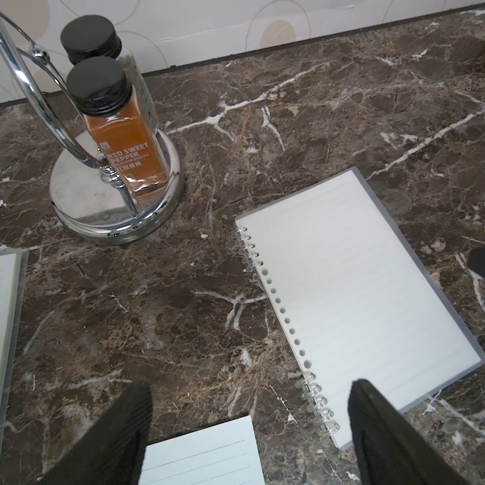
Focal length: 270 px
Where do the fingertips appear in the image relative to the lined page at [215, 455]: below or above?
Above
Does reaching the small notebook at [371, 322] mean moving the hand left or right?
Right
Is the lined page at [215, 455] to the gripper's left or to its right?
Left
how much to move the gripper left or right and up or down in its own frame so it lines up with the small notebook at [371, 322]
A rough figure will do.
11 centimeters to the right and 9 centimeters down
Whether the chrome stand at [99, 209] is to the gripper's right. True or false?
False
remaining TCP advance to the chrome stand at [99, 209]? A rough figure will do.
20 centimeters
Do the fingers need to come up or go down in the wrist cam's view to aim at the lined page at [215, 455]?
Down
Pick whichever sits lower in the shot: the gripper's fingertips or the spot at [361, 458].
The spot at [361, 458]
